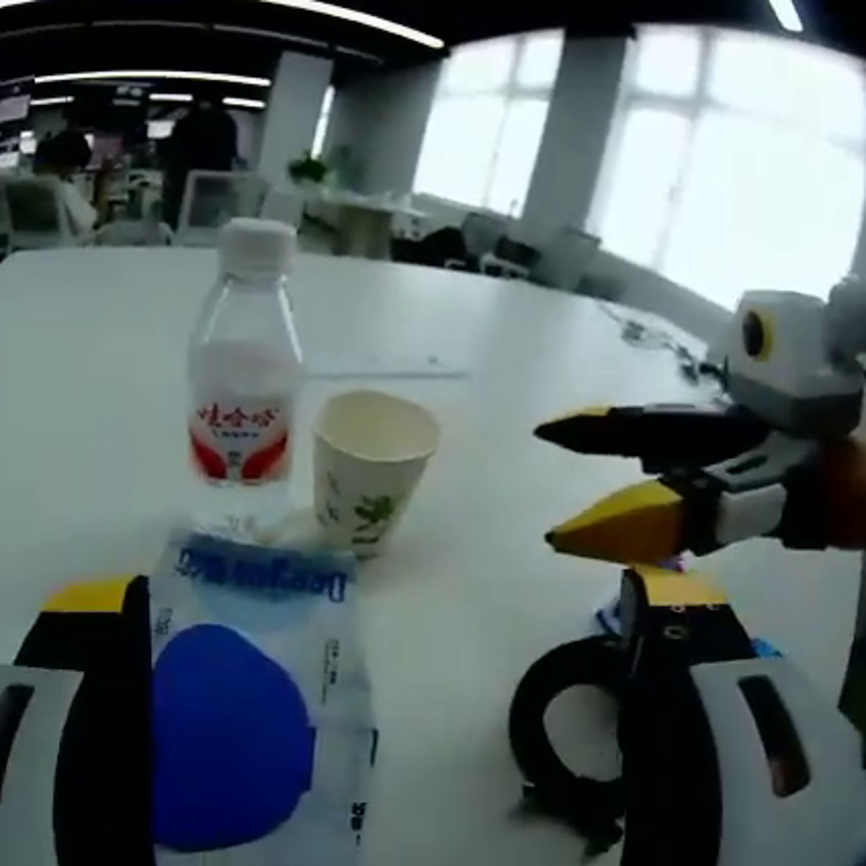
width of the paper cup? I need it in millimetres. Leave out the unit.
54
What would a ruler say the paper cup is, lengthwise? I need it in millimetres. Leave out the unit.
93
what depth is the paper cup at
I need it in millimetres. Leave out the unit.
253
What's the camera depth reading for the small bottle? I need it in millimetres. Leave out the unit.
170
